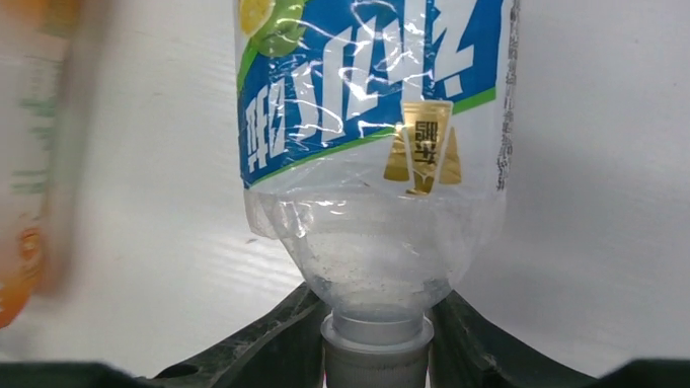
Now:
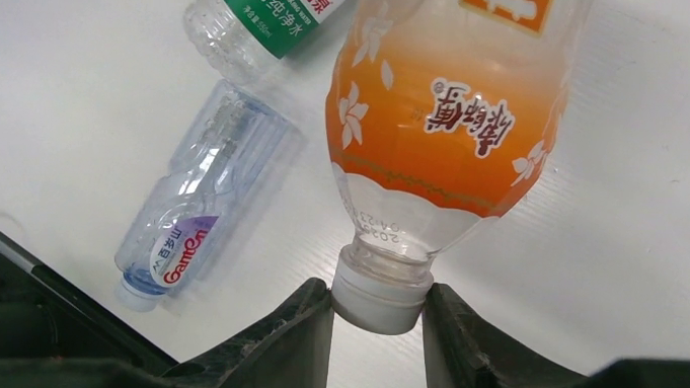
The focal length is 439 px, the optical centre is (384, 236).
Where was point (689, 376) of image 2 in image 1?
on the gripper
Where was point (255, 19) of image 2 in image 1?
out of view
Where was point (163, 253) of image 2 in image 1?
out of view
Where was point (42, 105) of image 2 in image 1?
out of view
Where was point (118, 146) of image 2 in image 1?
out of view
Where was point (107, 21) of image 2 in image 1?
out of view
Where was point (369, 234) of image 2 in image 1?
moved
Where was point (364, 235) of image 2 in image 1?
moved
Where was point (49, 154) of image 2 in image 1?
out of view
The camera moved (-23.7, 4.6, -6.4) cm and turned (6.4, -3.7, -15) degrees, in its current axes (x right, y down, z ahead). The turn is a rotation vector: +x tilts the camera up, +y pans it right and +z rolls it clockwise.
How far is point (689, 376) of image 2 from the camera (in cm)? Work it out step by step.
In image 1: it moves with the camera, so can't triangulate
Estimated depth ≈ 3.2 cm
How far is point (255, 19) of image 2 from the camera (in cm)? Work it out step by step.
In image 1: out of view, so can't triangulate
Estimated depth ≈ 27.7 cm
